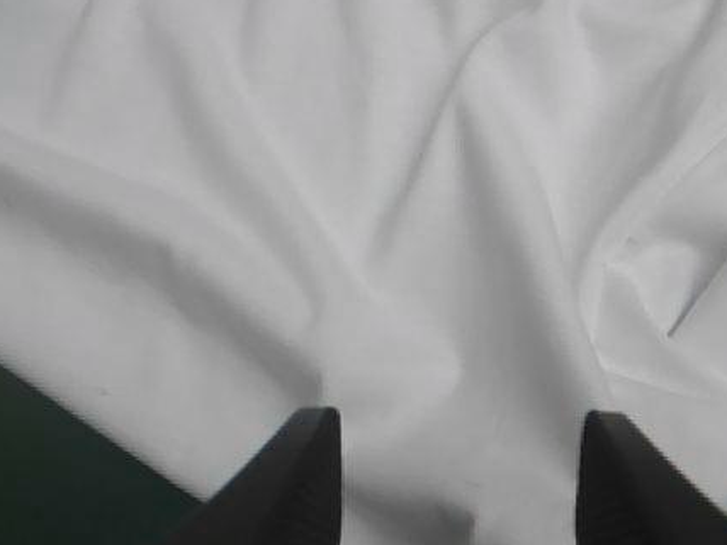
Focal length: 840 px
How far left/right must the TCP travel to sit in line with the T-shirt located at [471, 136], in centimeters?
0.5 cm to the right
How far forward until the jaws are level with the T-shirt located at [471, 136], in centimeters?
18.1 cm
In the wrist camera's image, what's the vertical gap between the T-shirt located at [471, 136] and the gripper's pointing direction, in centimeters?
0.8 cm up
